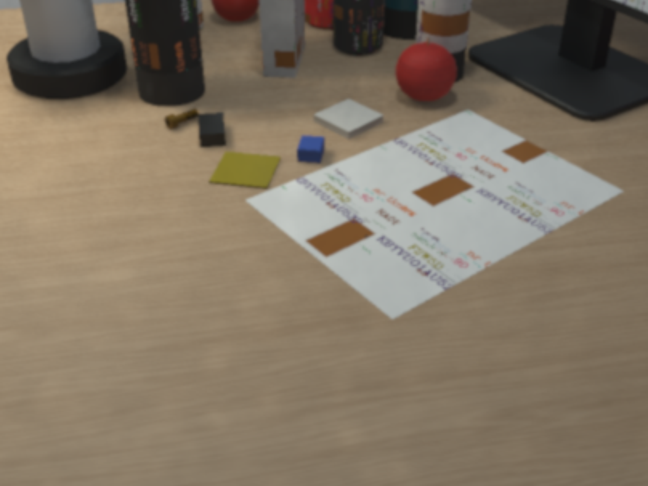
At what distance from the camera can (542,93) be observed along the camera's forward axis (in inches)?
36.94

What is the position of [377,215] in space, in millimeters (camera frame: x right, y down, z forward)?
(49, -25, 761)

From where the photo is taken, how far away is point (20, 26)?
1.117m

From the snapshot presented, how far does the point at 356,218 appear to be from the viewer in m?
0.757

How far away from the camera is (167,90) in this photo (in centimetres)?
92.0

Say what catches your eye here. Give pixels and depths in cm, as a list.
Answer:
- tile [246, 170]: 81.9 cm

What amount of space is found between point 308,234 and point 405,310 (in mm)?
127

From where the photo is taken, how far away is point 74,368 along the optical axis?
0.610 m

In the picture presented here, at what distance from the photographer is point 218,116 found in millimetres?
882

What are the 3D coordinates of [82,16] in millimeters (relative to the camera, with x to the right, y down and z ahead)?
(-270, -253, 931)

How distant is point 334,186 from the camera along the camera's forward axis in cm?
80.0

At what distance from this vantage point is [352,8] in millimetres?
1000
